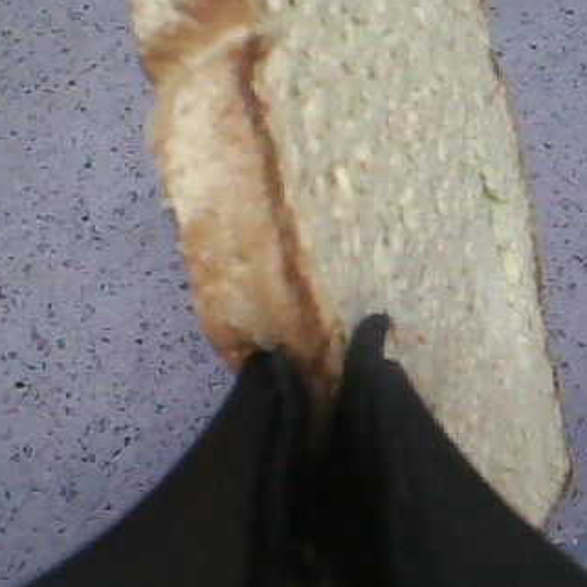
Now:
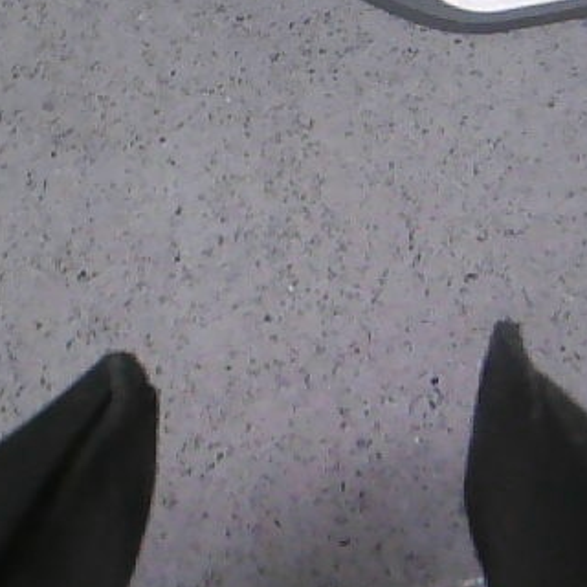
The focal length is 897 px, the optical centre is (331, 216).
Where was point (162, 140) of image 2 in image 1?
[71, 83]
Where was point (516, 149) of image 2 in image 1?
hidden
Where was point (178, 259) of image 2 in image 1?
[86, 218]
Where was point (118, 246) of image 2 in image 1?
[18, 201]
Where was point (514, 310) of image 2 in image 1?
hidden
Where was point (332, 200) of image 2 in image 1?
hidden
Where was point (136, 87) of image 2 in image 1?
[44, 22]
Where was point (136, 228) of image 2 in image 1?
[40, 181]
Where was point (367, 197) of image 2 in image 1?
hidden
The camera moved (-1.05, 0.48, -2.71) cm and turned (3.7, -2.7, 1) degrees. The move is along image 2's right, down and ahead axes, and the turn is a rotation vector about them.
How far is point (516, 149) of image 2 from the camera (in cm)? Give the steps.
Same point in image 1: hidden, so can't triangulate
Estimated depth ≈ 33.8 cm
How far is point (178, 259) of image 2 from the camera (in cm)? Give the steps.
Same point in image 1: (86, 218)
Lens distortion: small
Without the rotation = (86, 218) rotated by (-3.7, 2.7, -1) degrees = (131, 280)
Shift in x = 131 - 178 = -47 px
Pixels from centre = 131 - 331 = -200 px
Depth = (focal length · move right - pixels from centre · move ahead) / shift = (897 · (-1.05) - (-200) · (-2.71)) / (-47) = (-941.85 - 542) / (-47) = -1483.85 / (-47) = 31.6 cm
